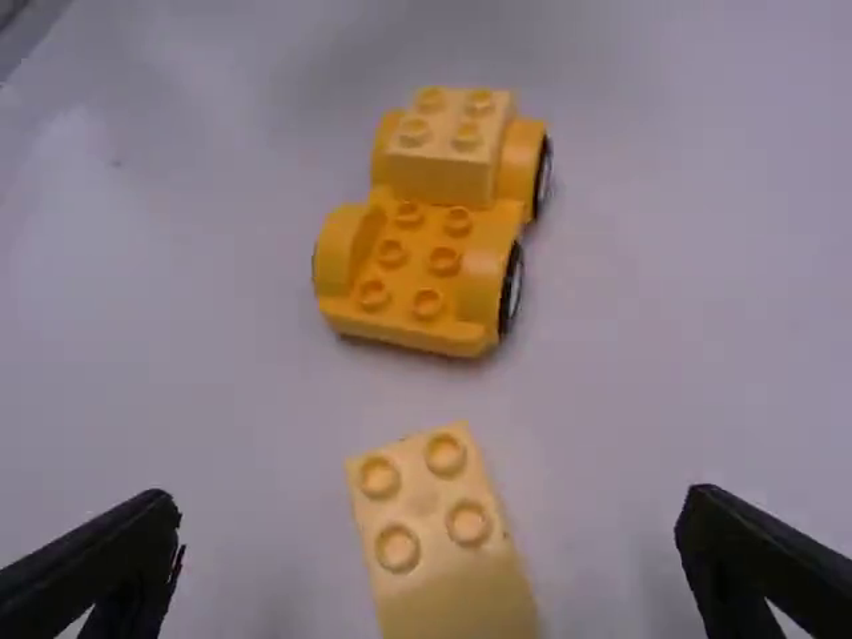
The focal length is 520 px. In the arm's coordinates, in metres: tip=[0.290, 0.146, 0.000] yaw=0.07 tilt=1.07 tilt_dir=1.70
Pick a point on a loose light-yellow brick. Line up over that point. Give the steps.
Loose light-yellow brick: at (433, 521)
Spot straight below the gripper: (441, 542)
Gap right in the picture ~ -0.002 m
Gap up in the picture ~ 0.004 m
Picture right, in the arm's axes = (cos(yaw), sin(yaw)) = (cos(0.07), sin(0.07)) = (0.998, 0.070)
Picture up, in the arm's axes = (-sin(yaw), cos(yaw)) = (-0.070, 0.998)
Move = gap right * picture right + gap up * picture up = -0.002 * (0.998, 0.070) + 0.004 * (-0.070, 0.998) = (-0.002, 0.004) m
Target = tip + move = (0.290, 0.146) + (-0.002, 0.004) = (0.288, 0.150) m
Length of the move = sqrt((-0.002)**2 + 0.004**2) = 0.004 m
Lined up to begin with (within 0.02 m)? 0.004 < 0.02, so yes
